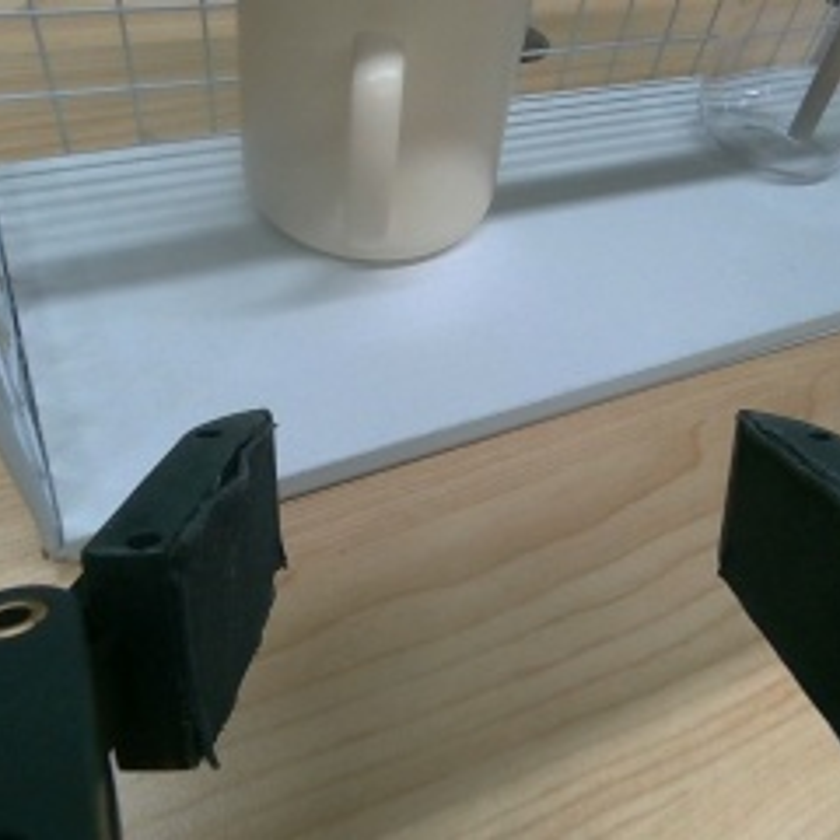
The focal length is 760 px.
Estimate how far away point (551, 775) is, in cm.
17.0
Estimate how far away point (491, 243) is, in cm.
26.1
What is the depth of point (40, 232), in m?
0.235
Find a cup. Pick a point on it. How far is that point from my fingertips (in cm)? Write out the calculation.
Where the fingertips would meet: at (491, 470), depth ≈ 11.4 cm
Cup: at (379, 78), depth ≈ 17.0 cm
Ahead = object depth - fingertip depth = 17.0 - 11.4 = 5.6 cm
Right of the fingertips ≈ -2.0 cm
Down from the fingertips ≈ -8.4 cm
Distance = sqrt(ahead^2 + right^2 + down^2) = sqrt(5.6^2 + (-2.0)^2 + (-8.4)^2) = 10.3 cm
